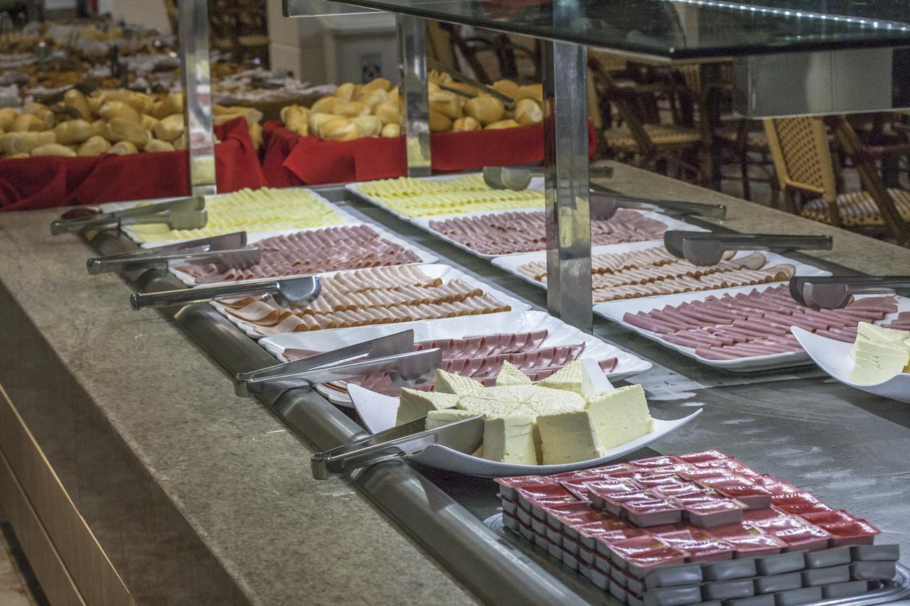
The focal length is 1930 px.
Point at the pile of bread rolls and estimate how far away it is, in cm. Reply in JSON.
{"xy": [387, 110], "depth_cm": 365.6}
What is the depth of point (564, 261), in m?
2.261
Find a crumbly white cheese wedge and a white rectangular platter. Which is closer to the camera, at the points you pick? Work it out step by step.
Crumbly white cheese wedge: pixel (620, 415), depth ≈ 182.1 cm
White rectangular platter: pixel (458, 332), depth ≈ 224.6 cm
Compare the depths: 182.1 < 224.6
Closer to the camera: crumbly white cheese wedge
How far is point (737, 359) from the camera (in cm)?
206.3
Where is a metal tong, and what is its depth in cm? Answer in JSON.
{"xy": [347, 365], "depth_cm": 201.4}
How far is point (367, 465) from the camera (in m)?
1.833
